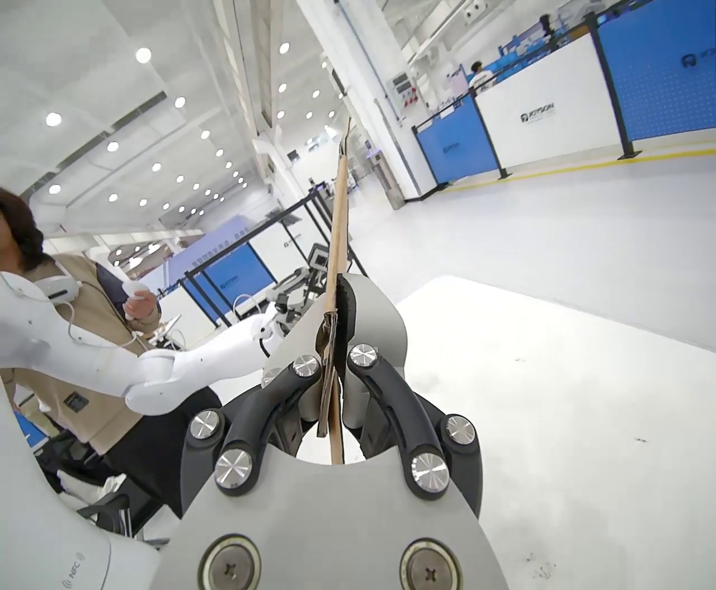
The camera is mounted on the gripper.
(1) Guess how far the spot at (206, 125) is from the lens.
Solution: 4.50 m
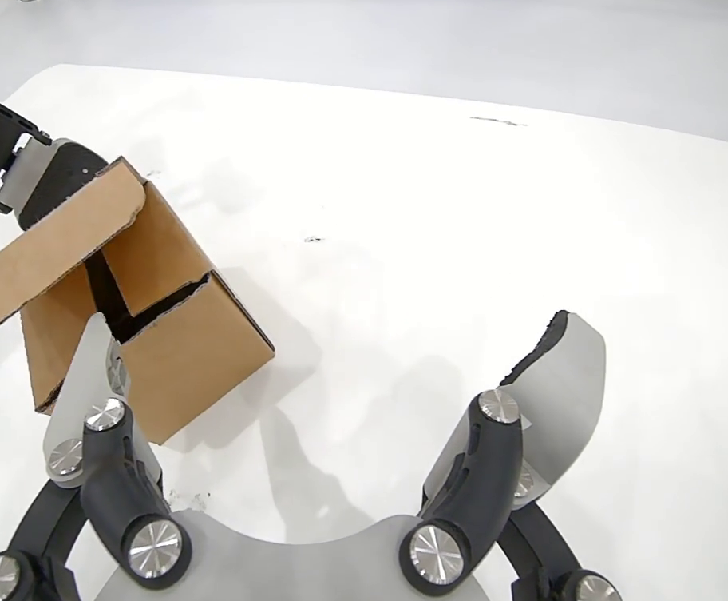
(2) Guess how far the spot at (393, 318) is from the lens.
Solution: 0.21 m
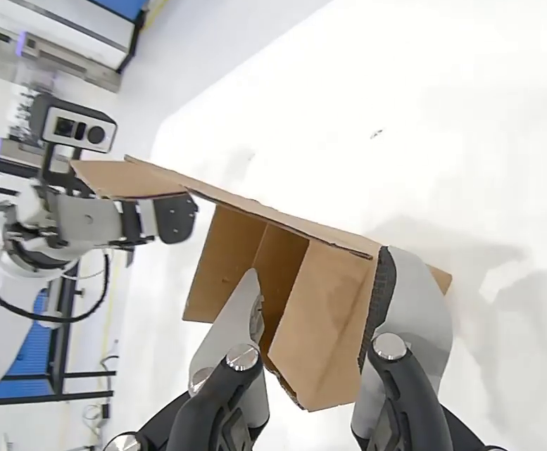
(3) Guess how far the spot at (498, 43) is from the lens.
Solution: 0.19 m
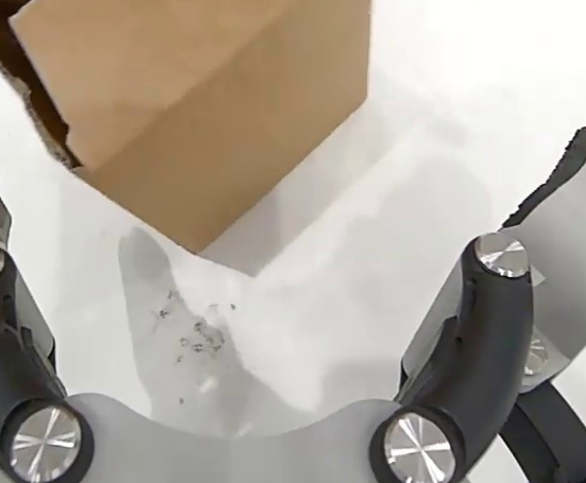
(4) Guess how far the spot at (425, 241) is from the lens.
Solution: 0.16 m
